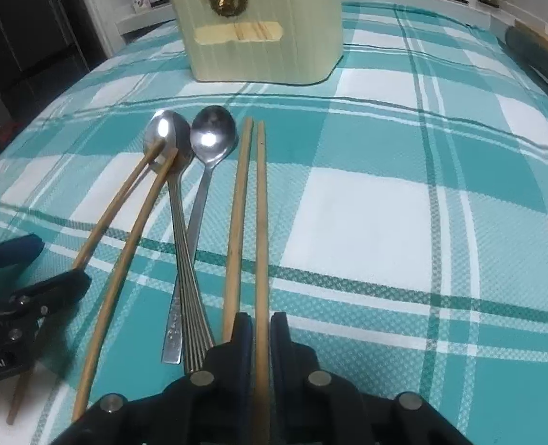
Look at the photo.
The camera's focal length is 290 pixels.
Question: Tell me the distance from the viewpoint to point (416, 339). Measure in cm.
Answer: ~11.1 centimeters

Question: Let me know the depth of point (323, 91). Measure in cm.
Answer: ~25.1 centimeters

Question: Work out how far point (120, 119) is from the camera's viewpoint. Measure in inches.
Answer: ~11.0 inches

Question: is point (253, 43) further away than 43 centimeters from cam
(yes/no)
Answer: no

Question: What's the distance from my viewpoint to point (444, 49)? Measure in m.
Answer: ~0.330 meters

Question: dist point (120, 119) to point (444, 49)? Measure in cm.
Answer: ~45.2 centimeters

